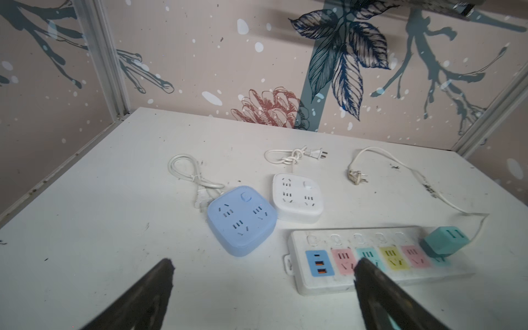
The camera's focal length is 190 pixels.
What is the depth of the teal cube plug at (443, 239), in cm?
28.5
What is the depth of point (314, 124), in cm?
65.1
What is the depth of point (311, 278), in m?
0.25
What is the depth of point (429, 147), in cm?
72.3
